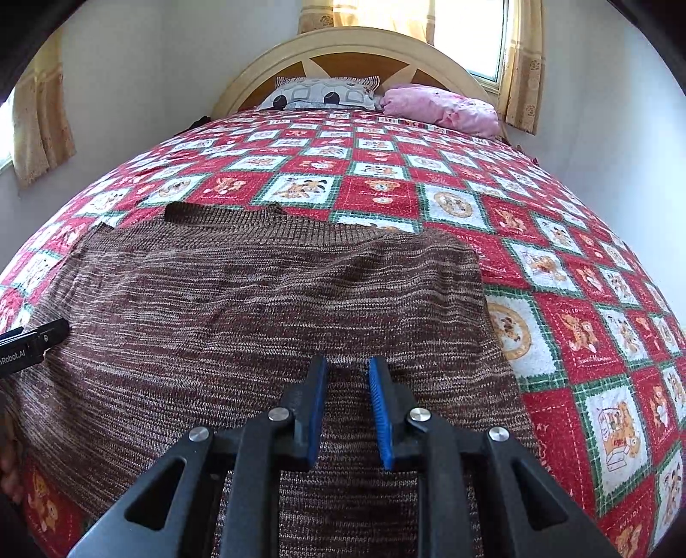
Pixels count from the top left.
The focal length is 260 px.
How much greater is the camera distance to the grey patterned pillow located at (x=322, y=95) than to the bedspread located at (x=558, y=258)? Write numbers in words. seven hundred seventy-three millimetres
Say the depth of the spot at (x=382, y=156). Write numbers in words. four hundred twenty-five millimetres
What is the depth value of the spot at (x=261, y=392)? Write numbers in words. one hundred eight millimetres
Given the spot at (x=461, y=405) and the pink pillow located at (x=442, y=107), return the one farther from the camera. the pink pillow located at (x=442, y=107)
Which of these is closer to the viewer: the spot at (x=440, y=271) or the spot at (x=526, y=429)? the spot at (x=526, y=429)
